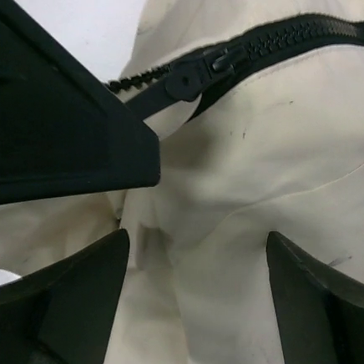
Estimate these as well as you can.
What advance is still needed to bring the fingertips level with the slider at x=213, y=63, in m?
0.039
